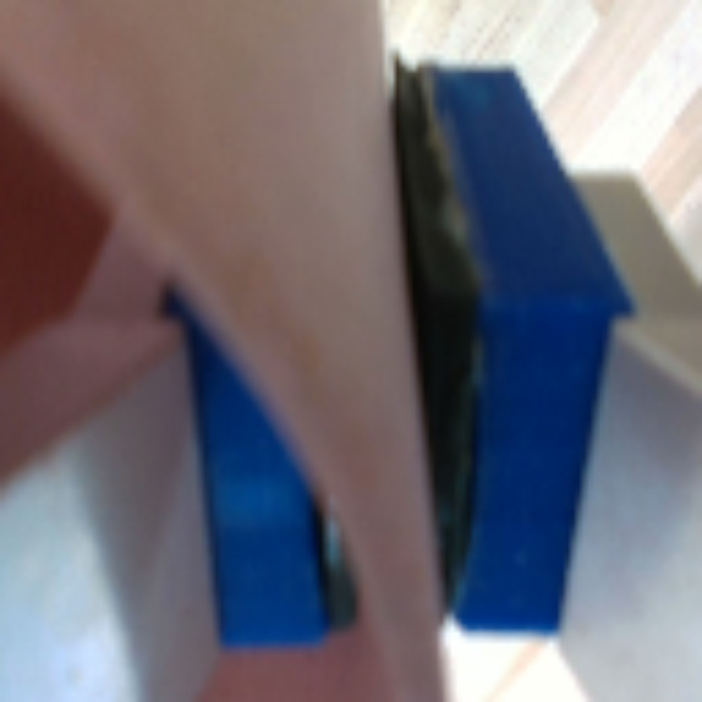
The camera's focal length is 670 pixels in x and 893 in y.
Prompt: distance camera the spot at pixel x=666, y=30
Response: 39.5 centimetres

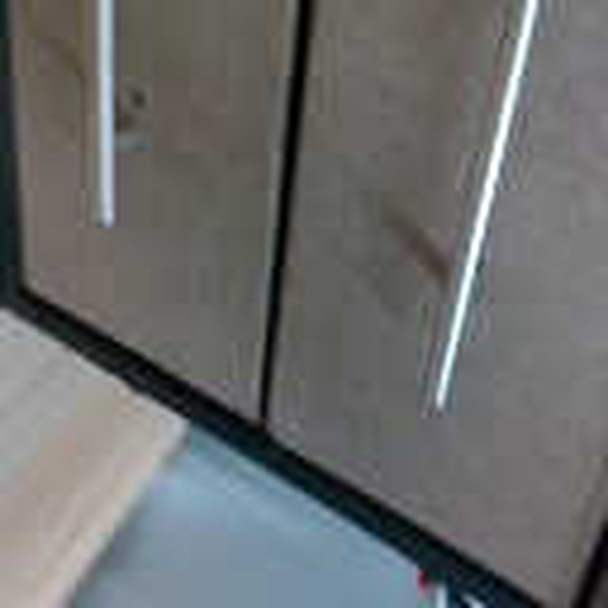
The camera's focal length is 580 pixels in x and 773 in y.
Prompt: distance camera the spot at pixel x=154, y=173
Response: 43.6 centimetres

